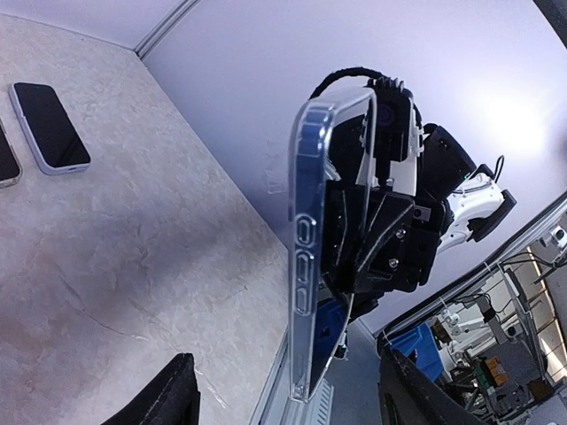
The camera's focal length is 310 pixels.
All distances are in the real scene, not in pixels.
The spot at pixel 387,189 lies at a distance from the spot at pixel 96,408 of about 27.6 centimetres.
The camera is separated from the spot at pixel 276,198 by 75.8 centimetres.
Between the spot at pixel 387,189 and the spot at pixel 427,88, the greater distance from the camera belongs to the spot at pixel 427,88.
From the spot at pixel 429,332 to the spot at pixel 494,48 it is 81.4 centimetres.
The spot at pixel 96,408 lies at roughly 17.4 centimetres from the camera.
The spot at pixel 494,48 lies at roughly 56.5 centimetres from the camera.
The depth of the spot at pixel 429,332 is 84.0 centimetres.
The spot at pixel 38,303 is at a depth of 18.9 centimetres.
